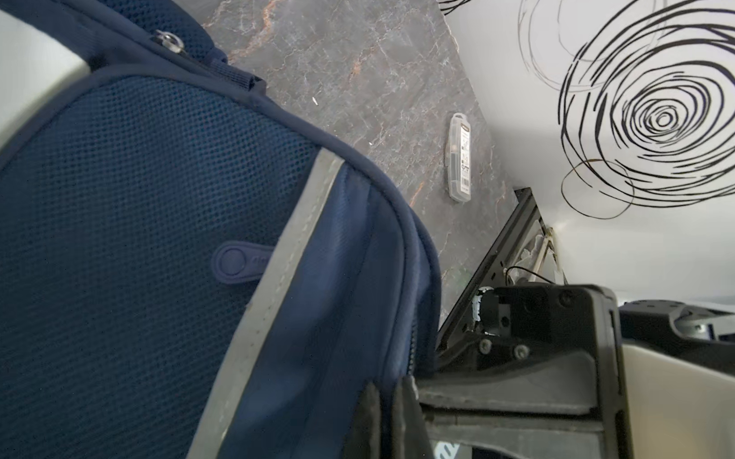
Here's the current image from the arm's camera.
Question: How far from the camera would you say the spot at pixel (544, 110) is?
Answer: 54.1 centimetres.

Question: Assess if the spot at pixel (276, 88) is at a larger distance from the camera than the spot at pixel (617, 227). Answer yes or no.
Answer: No.

Question: Work out how far the spot at pixel (159, 35) is from the spot at pixel (254, 180).
Answer: 11.4 centimetres.

Question: camera to the spot at pixel (254, 180) distance pls
Answer: 13.7 centimetres.

Question: Which is the closer of the two, the spot at pixel (412, 261) or the spot at pixel (168, 253)?
Answer: The spot at pixel (412, 261).

